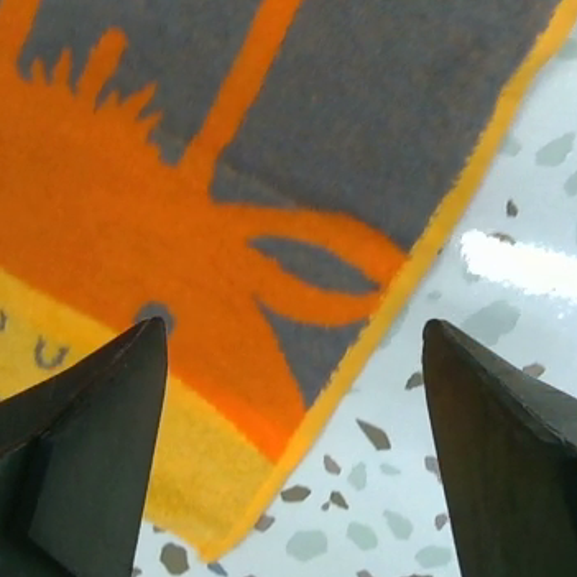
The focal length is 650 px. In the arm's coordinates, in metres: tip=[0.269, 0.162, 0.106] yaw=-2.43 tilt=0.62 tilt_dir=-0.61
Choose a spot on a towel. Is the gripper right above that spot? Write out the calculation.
Towel: pixel (204, 92)
Spot straight below the gripper: (341, 236)
Error right in the picture ≈ -0.050 m
Error up in the picture ≈ 0.052 m
Picture right, in the arm's axes = (cos(yaw), sin(yaw)) = (cos(-2.43), sin(-2.43)) = (-0.757, -0.653)
Picture up, in the arm's axes = (-sin(yaw), cos(yaw)) = (0.653, -0.757)
Move = error right * picture right + error up * picture up = -0.050 * (-0.757, -0.653) + 0.052 * (0.653, -0.757) = (0.072, -0.007) m
New position = tip + move = (0.269, 0.162) + (0.072, -0.007) = (0.341, 0.155) m
Distance to move = sqrt(0.072^2 + (-0.007)^2) = 0.072 m
Lined up (within 0.02 m)? 0.072 >= 0.02, so no
